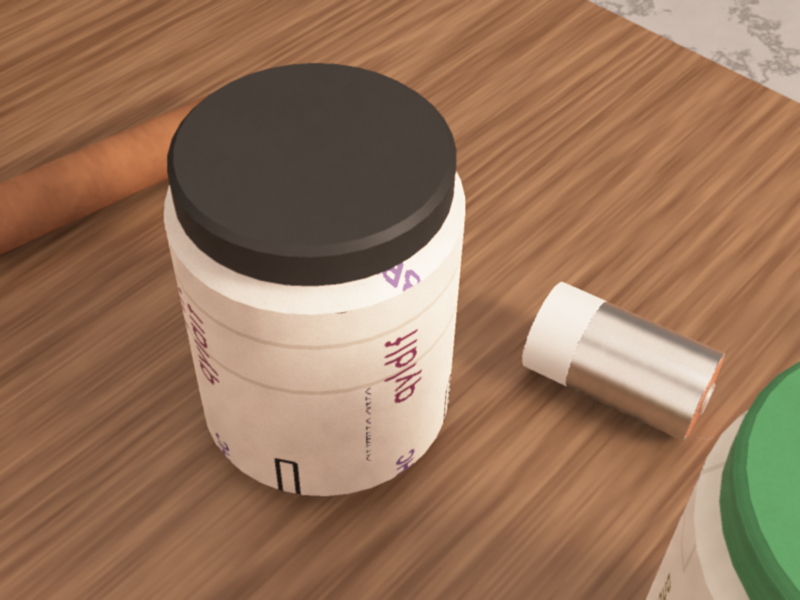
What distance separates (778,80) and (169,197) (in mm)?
1909

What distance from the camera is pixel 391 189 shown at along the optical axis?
0.279 m

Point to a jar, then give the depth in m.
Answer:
[318, 272], 0.270 m

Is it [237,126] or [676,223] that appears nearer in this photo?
[237,126]

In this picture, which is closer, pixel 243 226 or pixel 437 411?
pixel 243 226

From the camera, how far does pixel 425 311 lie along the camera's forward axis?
297mm

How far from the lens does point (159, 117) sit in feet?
1.443

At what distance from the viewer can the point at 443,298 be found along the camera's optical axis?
0.998 ft

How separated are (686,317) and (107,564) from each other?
0.226m

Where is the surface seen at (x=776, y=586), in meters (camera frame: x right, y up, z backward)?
(0.067, -0.051, -0.189)

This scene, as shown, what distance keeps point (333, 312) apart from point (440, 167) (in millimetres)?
48

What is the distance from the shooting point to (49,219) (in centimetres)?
41.4

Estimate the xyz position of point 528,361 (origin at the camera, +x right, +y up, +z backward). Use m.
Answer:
(0.045, -0.021, -0.372)

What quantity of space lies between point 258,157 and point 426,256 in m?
0.052

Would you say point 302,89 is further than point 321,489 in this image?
No

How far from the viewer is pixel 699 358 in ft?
1.151

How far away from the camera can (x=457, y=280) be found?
0.316m

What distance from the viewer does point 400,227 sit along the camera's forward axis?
0.271 metres
